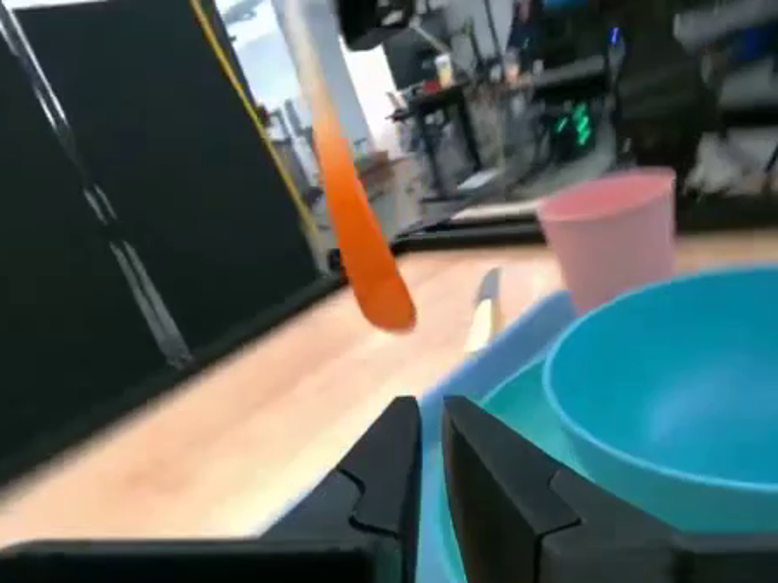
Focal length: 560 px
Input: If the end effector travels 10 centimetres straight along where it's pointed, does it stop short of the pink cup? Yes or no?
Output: yes
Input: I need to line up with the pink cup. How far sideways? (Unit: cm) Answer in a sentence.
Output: The left/right displacement of the pink cup relative to the tool tip is 13 centimetres to the right.
